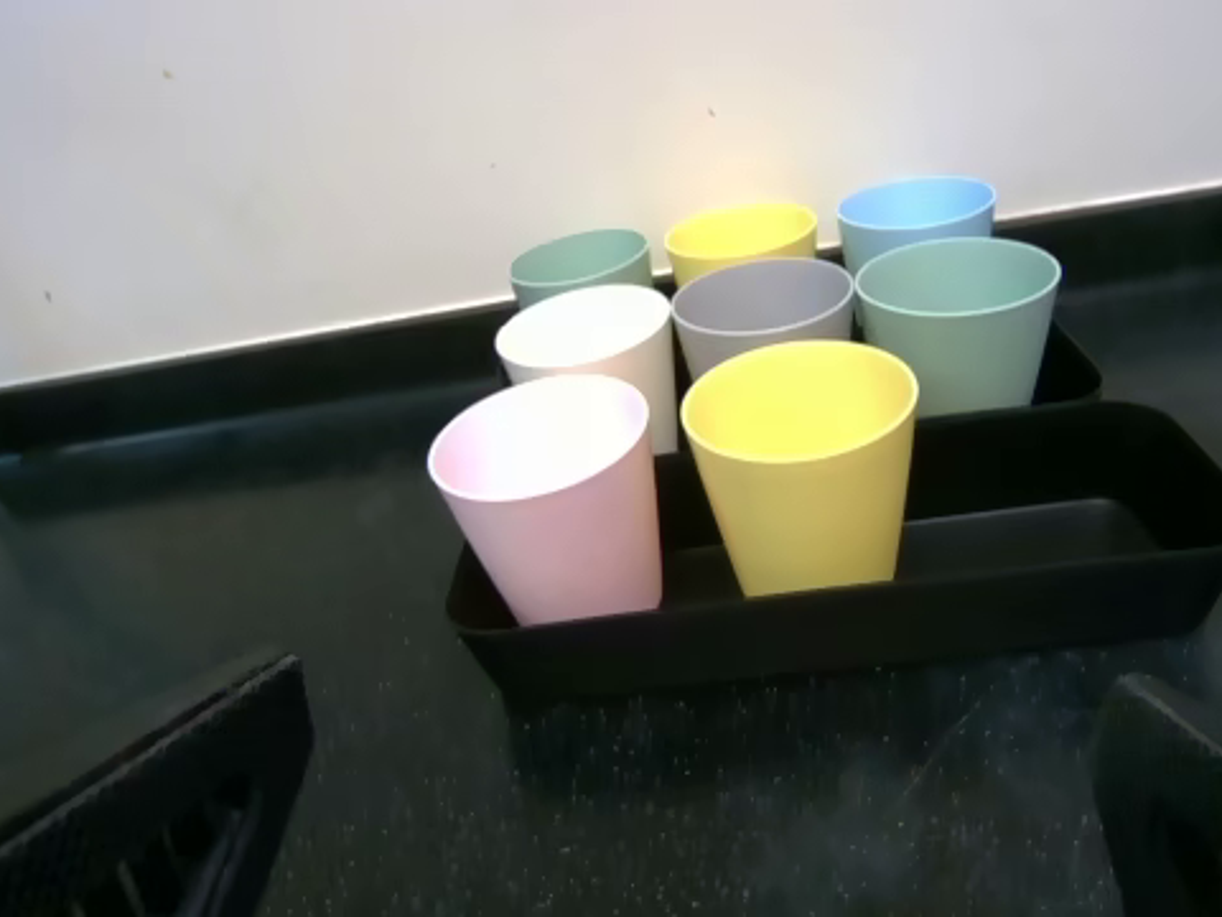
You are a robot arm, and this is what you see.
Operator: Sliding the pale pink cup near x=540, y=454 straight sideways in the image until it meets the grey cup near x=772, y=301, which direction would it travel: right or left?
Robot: Right.
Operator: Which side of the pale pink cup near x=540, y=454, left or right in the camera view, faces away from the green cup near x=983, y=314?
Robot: Left.
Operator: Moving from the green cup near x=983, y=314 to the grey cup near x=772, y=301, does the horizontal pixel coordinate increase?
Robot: No.
